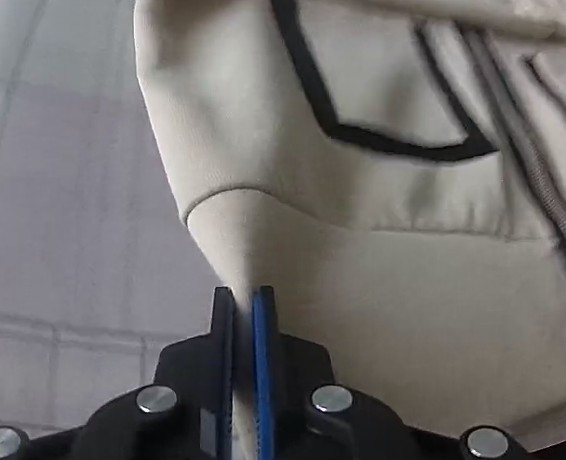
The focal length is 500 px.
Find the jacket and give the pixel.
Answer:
(403,183)

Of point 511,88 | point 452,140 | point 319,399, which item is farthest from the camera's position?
point 511,88

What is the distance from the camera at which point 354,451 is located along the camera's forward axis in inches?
2.77

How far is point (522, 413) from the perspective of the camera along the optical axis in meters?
0.201

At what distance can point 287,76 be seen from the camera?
0.782 feet

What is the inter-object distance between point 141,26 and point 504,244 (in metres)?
0.209

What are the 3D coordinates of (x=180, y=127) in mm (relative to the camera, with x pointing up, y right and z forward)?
(41, -41, 195)

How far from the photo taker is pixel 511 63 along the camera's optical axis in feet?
1.177

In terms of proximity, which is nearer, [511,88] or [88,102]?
[88,102]

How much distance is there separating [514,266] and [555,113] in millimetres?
179

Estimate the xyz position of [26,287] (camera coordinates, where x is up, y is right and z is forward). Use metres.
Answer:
(-0.022, -0.089, 0.159)

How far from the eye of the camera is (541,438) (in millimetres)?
206

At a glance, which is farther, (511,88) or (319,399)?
(511,88)

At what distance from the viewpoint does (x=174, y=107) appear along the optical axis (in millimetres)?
199

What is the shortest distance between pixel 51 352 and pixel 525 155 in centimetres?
29.2

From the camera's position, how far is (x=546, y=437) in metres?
0.208

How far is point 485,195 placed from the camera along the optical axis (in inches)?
9.91

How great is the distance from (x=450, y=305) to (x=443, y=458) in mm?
138
